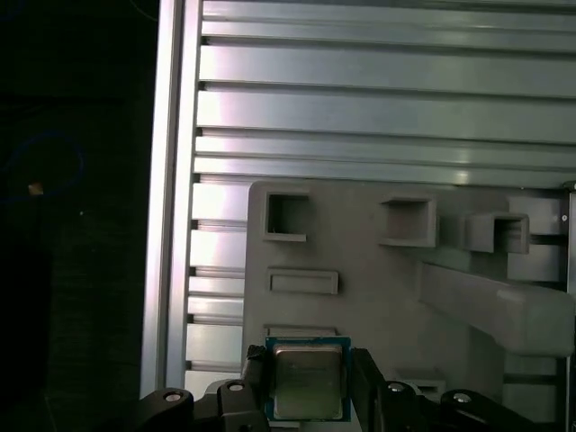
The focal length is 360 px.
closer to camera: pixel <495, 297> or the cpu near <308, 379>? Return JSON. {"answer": "cpu near <308, 379>"}
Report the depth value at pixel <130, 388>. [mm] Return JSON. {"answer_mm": 1137}
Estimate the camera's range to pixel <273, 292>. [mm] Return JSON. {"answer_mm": 293}
